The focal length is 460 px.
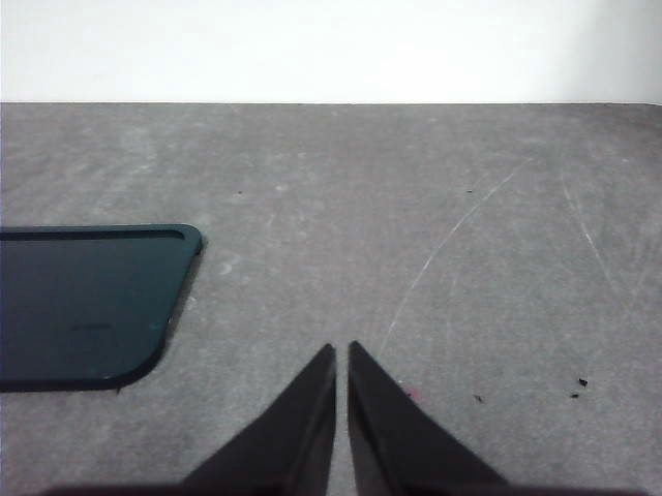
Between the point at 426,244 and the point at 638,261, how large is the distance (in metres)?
0.160

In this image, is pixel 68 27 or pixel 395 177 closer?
pixel 395 177

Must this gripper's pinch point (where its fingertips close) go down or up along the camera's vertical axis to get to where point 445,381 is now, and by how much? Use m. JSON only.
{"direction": "down", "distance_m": 0.046}

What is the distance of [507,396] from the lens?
25.3 cm

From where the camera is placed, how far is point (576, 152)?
21.12 inches

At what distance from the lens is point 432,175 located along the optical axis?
48.4 cm

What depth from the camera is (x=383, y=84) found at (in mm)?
657

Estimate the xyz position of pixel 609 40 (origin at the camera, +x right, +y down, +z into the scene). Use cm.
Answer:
(36.4, -27.8, 62.9)

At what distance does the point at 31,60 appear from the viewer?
2.066 feet

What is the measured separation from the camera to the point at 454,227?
0.397 metres

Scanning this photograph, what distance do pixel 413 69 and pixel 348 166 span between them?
236 millimetres

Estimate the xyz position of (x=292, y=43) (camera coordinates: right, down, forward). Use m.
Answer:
(-0.063, -0.271, 0.625)

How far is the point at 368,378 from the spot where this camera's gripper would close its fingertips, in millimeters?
24

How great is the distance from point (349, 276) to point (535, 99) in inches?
19.35

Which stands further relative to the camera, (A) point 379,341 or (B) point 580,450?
(A) point 379,341

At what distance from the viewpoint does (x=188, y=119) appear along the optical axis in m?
0.616

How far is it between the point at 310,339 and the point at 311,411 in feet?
0.663

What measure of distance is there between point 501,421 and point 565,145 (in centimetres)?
42.1

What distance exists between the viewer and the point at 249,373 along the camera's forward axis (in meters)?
0.264

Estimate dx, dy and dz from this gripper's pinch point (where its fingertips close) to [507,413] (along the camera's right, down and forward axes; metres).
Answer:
(0.086, 0.057, 0.120)

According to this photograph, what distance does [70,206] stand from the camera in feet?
1.381

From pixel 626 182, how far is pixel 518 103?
0.825ft

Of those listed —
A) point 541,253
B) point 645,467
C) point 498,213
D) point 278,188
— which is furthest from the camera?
point 278,188

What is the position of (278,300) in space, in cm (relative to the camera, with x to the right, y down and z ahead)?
(-4.1, 3.7, 31.7)

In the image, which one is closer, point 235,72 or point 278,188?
point 278,188

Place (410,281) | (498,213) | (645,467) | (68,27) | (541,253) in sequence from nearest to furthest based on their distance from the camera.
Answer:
(645,467)
(410,281)
(541,253)
(498,213)
(68,27)

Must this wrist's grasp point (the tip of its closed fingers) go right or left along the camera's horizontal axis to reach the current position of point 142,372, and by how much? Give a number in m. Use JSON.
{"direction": "left", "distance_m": 0.111}
